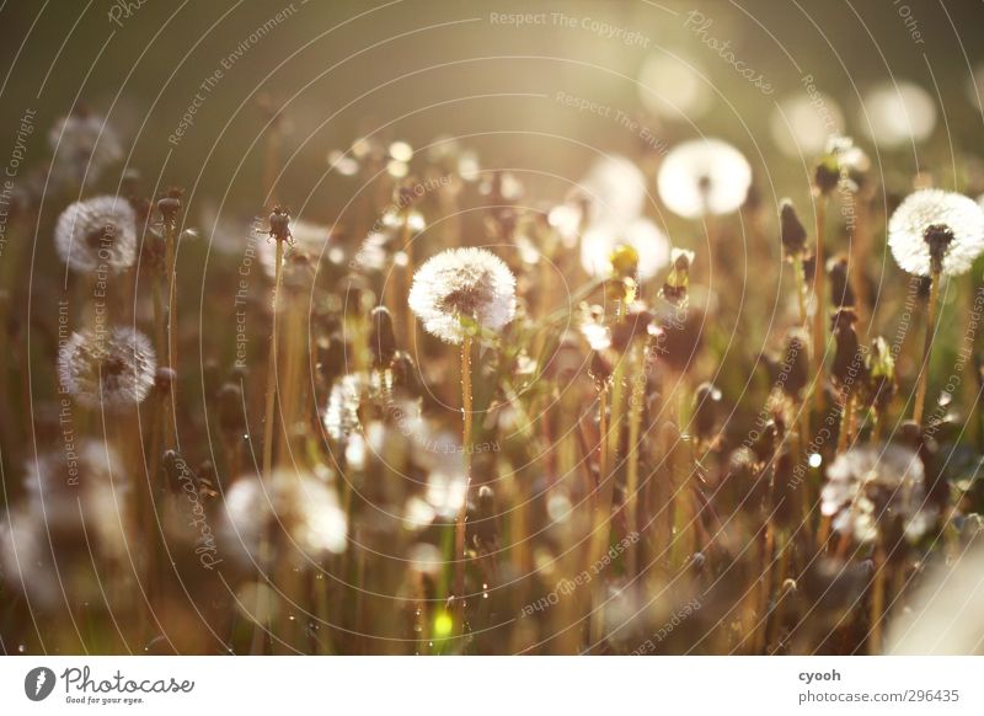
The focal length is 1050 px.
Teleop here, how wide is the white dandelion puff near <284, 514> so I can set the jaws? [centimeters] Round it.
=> Approximately 5 cm
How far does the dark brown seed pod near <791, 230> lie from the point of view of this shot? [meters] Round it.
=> Approximately 0.39 m
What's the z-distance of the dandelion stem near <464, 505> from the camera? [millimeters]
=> Approximately 391 mm
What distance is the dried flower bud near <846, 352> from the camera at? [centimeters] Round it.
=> Approximately 39 cm
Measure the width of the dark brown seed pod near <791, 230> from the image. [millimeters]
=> Approximately 10 mm
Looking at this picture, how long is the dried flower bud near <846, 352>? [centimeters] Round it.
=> Approximately 3 cm
